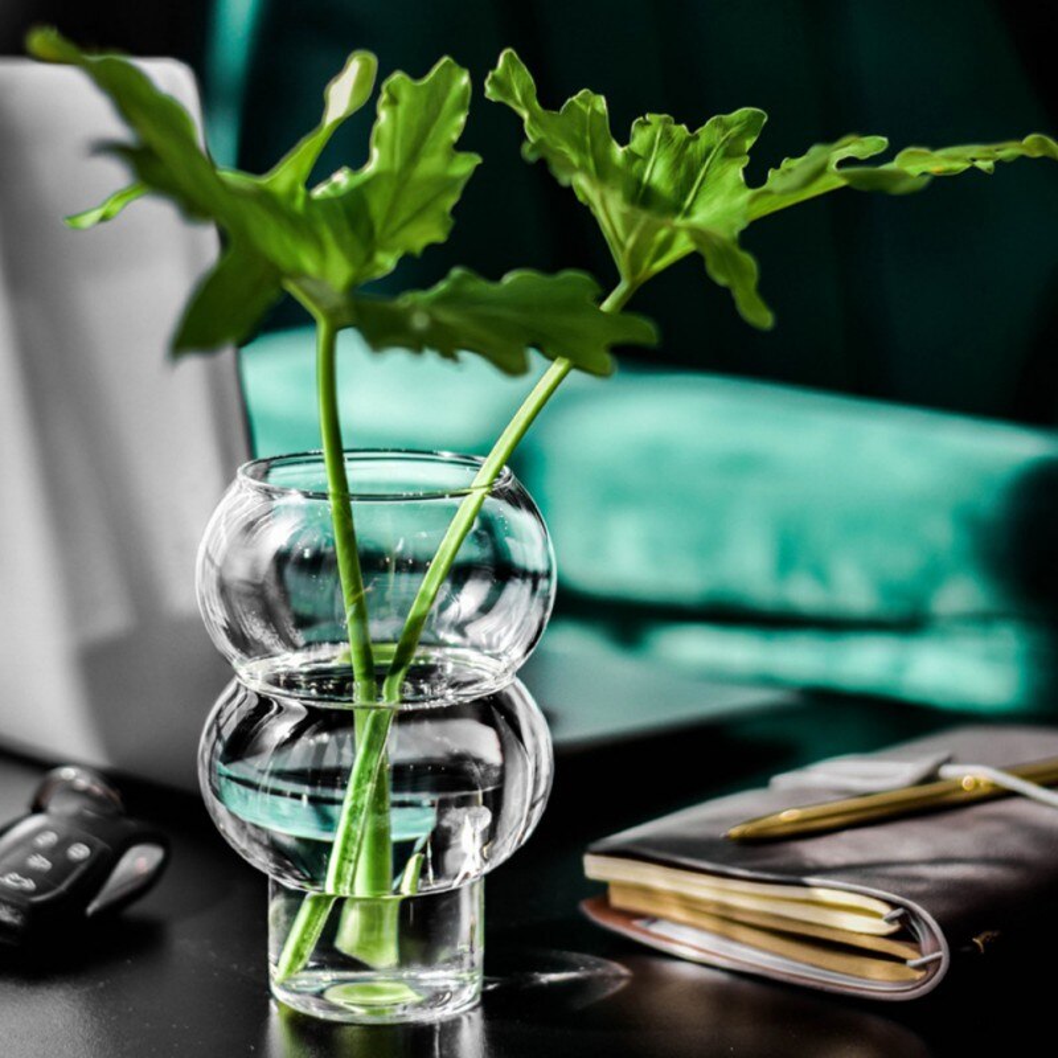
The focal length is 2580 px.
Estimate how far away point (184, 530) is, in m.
1.038
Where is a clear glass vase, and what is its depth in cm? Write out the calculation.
Position in the image: (401, 746)
Edge pixels: (369, 452), (381, 1020)
Apparent size = √((381 − 369)² + (1020 − 452)²) = 568 px
Actual size ≈ 17.4 cm
Depth = focal length × actual size ÷ apparent size = 2580 × 17.4 ÷ 568 = 79.0 cm
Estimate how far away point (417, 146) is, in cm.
71.7
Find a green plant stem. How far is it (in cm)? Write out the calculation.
Position in the image: (404, 661)
Edge pixels: (277, 979), (620, 286)
Apparent size = √((620 − 277)² + (979 − 286)²) = 773 px
Actual size ≈ 23.1 cm
Depth = focal length × actual size ÷ apparent size = 2580 × 23.1 ÷ 773 = 77.1 cm
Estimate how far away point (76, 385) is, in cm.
101.5
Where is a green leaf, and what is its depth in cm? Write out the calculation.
Position in the image: (278, 200)
Edge pixels: (28, 45), (456, 200)
Apparent size = √((456 − 28)² + (200 − 45)²) = 455 px
Actual size ≈ 12.3 cm
Depth = focal length × actual size ÷ apparent size = 2580 × 12.3 ÷ 455 = 69.7 cm
